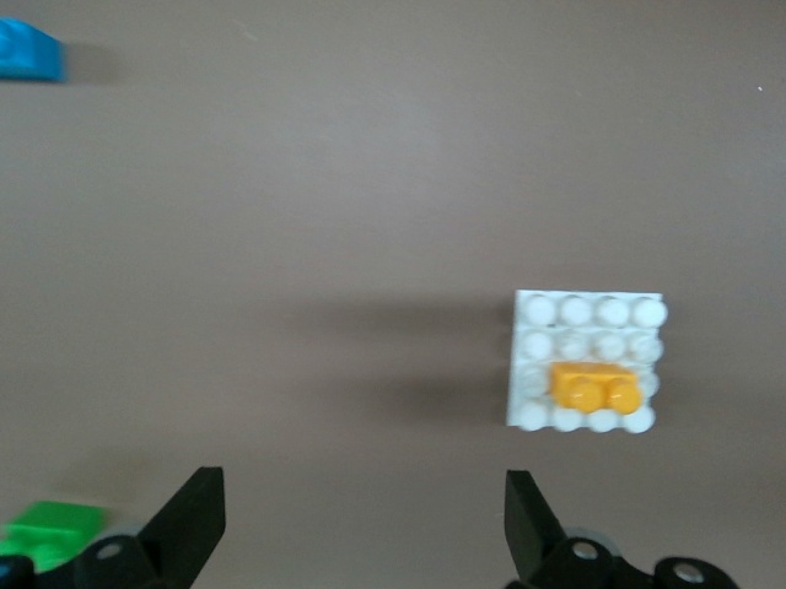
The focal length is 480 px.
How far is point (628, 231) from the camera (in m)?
0.416
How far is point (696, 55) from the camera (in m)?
0.391
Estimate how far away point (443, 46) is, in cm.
39.1
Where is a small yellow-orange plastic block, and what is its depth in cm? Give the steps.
Location: (587, 387)
Edge pixels: (550, 386), (638, 389)
Size in the image = sqrt((638 - 550)^2 + (389 - 386)^2) = 88 px
Physical size ≈ 6.9 cm
Depth = focal length * physical size / size in the image = 480 * 6.9 / 88 = 37.6 cm
